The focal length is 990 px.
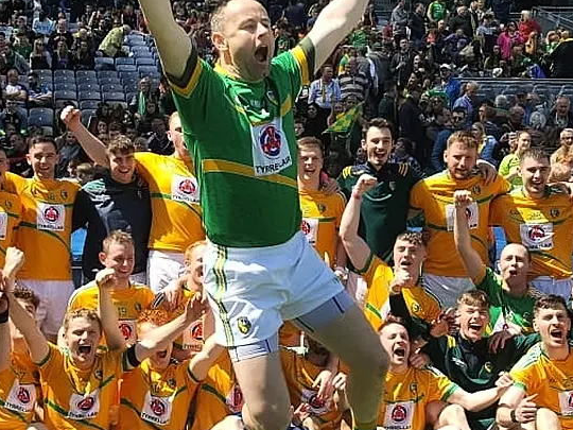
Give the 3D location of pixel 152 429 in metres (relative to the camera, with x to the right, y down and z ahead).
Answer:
(-0.73, 1.16, 5.32)

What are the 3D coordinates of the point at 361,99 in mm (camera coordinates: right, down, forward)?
(1111, -1719, 14918)

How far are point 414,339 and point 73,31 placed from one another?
47.5 ft

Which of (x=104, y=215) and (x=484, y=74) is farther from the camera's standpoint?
(x=484, y=74)

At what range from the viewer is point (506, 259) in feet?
20.3

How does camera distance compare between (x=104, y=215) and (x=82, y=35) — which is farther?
(x=82, y=35)

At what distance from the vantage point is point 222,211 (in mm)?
3780

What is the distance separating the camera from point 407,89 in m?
15.3

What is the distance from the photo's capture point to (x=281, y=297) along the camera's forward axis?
3.83 m

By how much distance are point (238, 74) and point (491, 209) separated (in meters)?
3.33

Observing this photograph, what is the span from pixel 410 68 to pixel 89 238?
11.8m

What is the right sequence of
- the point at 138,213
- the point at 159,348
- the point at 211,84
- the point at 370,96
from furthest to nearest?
the point at 370,96, the point at 138,213, the point at 159,348, the point at 211,84

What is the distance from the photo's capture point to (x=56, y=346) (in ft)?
17.6

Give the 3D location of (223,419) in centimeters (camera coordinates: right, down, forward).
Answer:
(-35, 113, 542)

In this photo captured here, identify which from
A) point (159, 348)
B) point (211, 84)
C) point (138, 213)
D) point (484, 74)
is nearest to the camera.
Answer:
point (211, 84)

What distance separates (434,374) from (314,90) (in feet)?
31.4

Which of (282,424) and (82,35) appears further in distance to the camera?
(82,35)

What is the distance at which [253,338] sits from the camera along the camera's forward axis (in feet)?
12.3

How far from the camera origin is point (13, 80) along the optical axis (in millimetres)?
15106

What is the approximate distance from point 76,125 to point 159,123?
22.5ft

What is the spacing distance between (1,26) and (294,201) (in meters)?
15.8

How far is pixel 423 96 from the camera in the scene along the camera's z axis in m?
15.7

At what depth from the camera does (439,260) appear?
6556 millimetres
